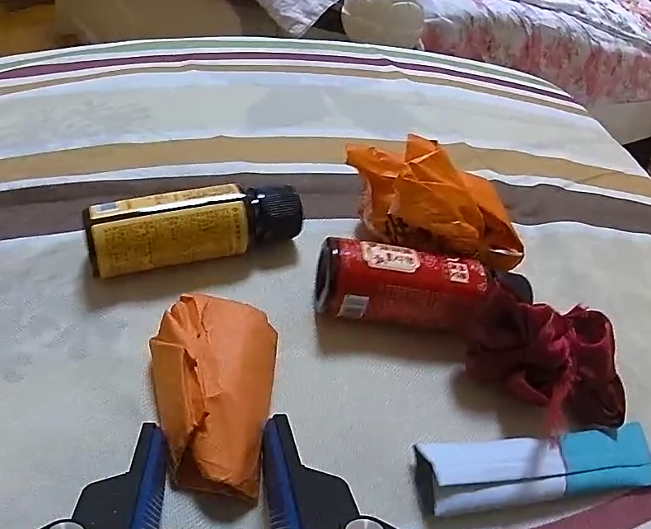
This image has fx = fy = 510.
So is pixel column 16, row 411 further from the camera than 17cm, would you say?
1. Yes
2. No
2. No
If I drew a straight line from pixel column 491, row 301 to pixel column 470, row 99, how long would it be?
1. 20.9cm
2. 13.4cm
1. 20.9cm
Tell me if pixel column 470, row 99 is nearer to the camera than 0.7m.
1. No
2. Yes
2. Yes
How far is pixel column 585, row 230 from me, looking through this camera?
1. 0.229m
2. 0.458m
1. 0.229m
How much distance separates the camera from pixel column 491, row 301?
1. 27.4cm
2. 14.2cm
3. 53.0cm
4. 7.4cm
2. 14.2cm
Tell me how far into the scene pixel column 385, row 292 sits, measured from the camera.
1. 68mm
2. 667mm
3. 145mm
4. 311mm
3. 145mm
